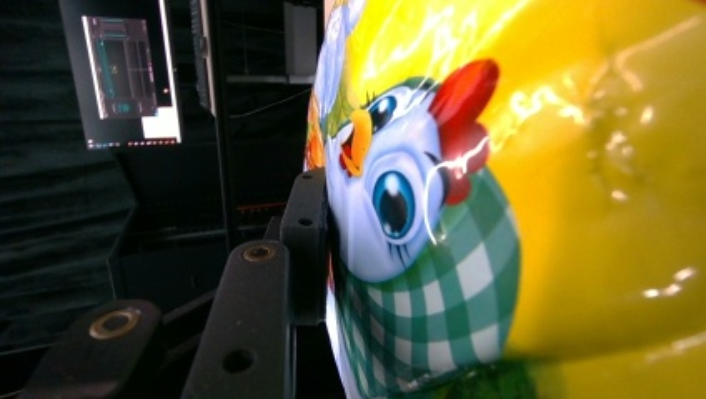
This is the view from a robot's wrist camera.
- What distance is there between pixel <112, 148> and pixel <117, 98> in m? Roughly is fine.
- 0.2 m
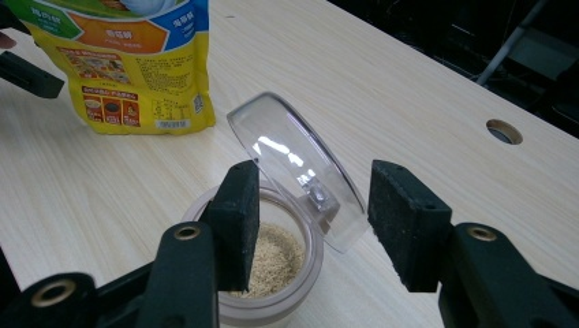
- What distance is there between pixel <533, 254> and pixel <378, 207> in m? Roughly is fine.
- 0.3 m
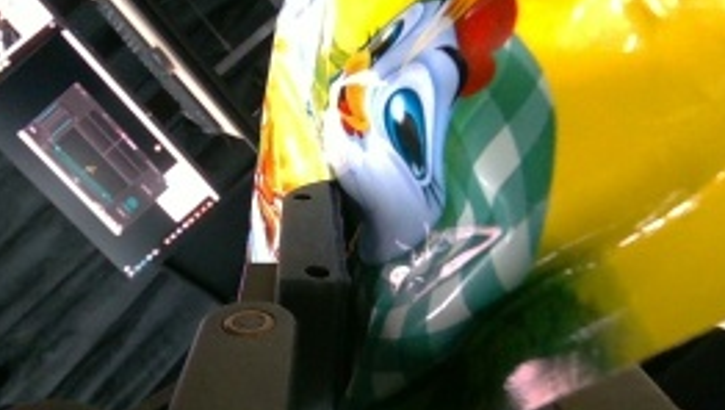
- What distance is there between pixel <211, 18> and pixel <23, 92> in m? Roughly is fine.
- 0.7 m
